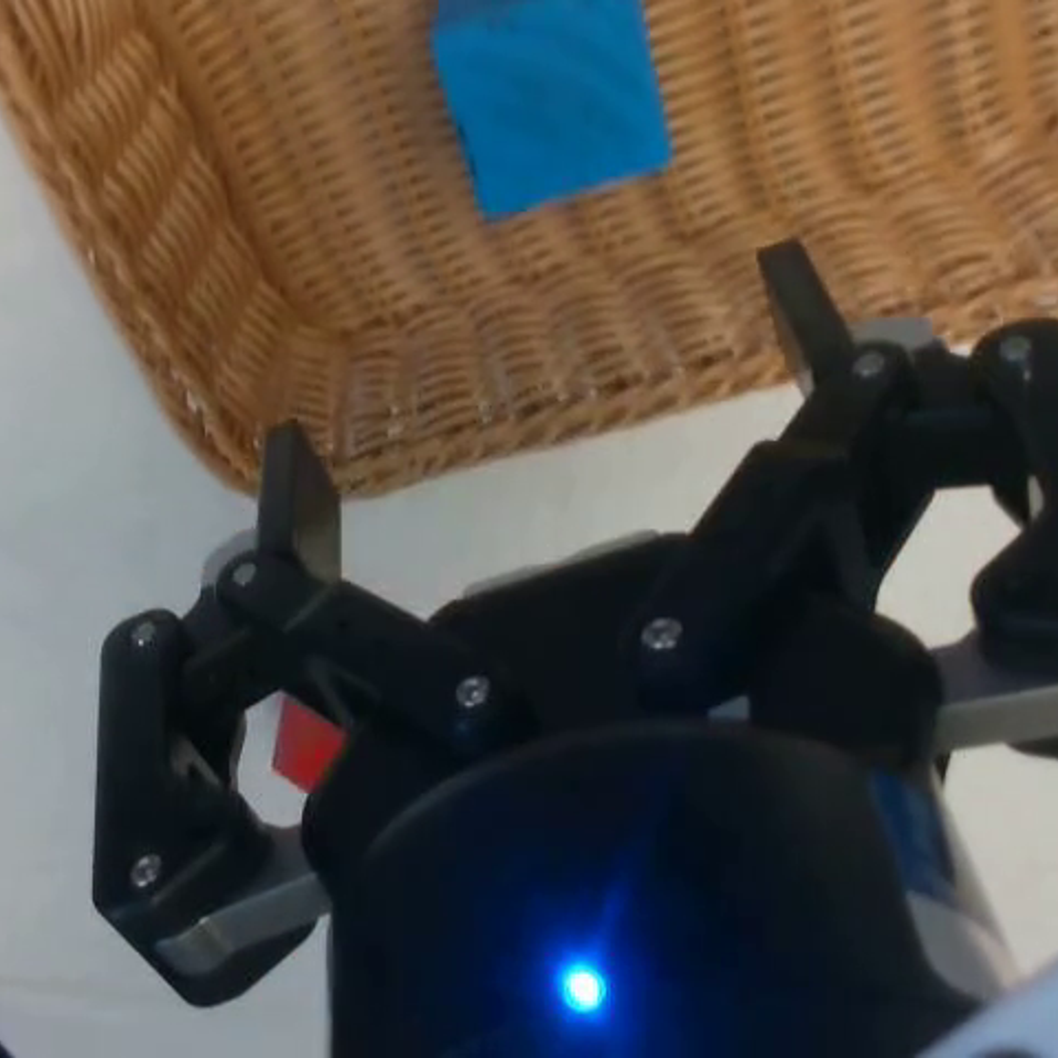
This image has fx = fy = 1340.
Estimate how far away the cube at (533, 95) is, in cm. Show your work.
Actual size ≈ 4.8 cm
Opposite edges: (448, 114), (653, 70)
Size in pixels = sqrt((653 - 448)^2 + (114 - 70)^2) = 210 px
Depth = focal length * actual size / size in pixels = 1340 * 4.8 / 210 = 30.6 cm
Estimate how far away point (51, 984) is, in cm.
71.3
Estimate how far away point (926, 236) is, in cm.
36.6
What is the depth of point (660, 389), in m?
0.373
